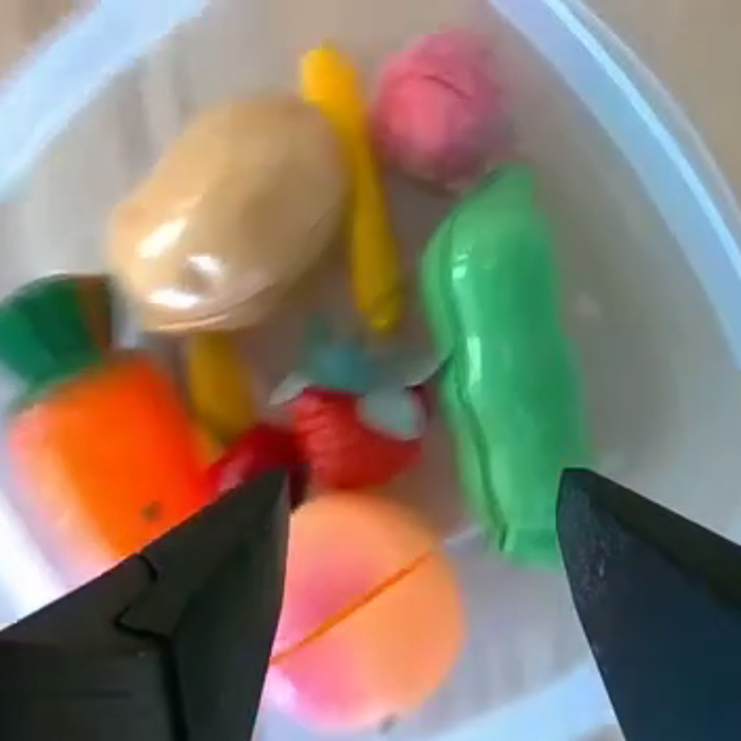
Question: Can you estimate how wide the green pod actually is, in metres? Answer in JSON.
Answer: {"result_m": 0.027}

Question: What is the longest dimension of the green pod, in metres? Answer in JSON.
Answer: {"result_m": 0.081}

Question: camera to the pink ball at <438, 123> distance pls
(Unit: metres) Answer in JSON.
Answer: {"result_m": 0.145}

